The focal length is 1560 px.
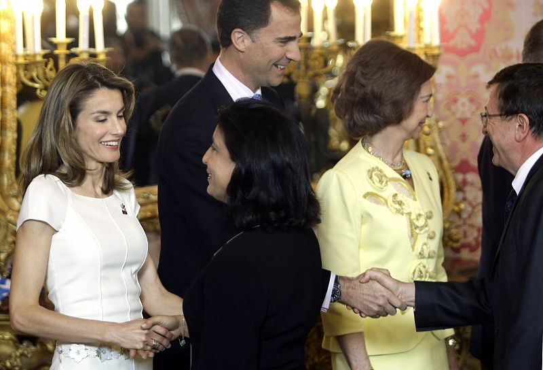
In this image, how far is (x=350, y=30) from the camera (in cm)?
937

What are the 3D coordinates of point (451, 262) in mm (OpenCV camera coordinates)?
(1142, 492, 9891)

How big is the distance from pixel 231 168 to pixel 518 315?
91cm

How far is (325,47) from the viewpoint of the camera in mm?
9258

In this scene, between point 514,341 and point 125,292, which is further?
point 125,292

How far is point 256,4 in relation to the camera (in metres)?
6.20

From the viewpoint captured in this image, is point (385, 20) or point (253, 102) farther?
point (385, 20)

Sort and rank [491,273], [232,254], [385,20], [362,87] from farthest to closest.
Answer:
[385,20], [362,87], [491,273], [232,254]

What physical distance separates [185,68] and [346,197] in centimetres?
298

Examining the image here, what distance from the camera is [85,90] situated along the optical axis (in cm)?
524

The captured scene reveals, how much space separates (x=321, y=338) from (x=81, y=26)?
2400mm

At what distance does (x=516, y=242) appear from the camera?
460 centimetres

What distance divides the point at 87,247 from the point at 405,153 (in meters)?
2.09

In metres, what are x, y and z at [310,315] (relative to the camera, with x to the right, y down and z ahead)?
(0.11, 0.37, 4.50)

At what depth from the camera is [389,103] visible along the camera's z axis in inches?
247

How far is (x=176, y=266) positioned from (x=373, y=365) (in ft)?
2.78

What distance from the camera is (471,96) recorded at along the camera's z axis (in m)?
9.91

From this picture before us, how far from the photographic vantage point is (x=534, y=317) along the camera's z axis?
14.1 feet

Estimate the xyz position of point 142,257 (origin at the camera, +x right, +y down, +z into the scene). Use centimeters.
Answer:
(-45, 25, 546)

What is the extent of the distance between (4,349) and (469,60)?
3.90 m

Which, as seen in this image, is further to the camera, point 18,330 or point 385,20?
point 385,20

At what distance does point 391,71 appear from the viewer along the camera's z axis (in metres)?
6.28

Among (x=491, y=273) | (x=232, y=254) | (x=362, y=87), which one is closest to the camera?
(x=232, y=254)
